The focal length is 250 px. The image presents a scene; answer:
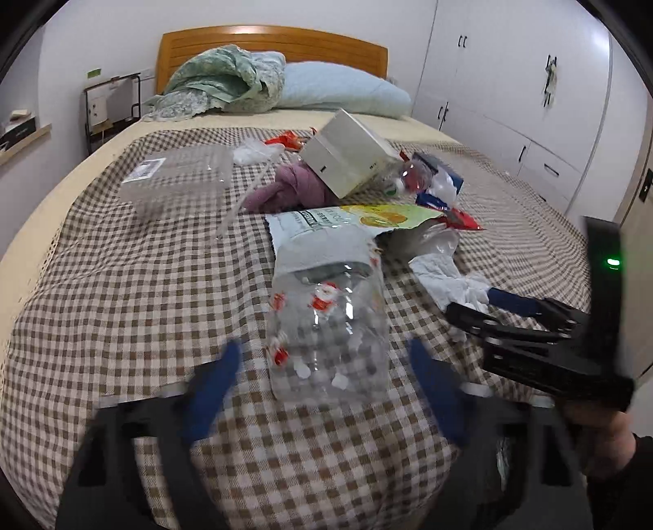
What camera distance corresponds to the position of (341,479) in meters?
0.105

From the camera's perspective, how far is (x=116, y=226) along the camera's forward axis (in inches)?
8.79

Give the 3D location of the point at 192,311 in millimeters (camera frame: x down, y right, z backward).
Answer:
(27, -96, -167)

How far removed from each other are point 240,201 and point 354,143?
14.7 centimetres

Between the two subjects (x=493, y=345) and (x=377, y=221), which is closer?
(x=493, y=345)

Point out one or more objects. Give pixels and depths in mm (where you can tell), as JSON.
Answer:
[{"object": "purple cloth", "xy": [293, 187], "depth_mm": 258}, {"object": "snack bag", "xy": [347, 220]}, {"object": "tilted white box", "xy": [351, 159], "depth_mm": 227}, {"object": "clear plastic tub", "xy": [179, 175]}, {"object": "crumpled white paper", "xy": [440, 273], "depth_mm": 202}, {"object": "checked bedspread", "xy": [121, 285], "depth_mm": 167}]

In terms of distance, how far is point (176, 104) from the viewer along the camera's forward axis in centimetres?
69.0

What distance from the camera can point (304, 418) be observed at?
5.02 inches

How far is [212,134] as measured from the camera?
1.512ft

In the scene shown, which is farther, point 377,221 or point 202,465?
point 377,221

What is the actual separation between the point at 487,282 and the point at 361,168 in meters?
0.184

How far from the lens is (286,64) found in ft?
3.257

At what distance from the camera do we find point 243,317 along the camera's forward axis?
168mm

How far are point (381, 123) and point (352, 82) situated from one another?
31.2cm

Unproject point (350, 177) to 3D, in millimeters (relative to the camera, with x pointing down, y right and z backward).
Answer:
(-95, 27, -235)

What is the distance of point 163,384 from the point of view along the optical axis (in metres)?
0.123
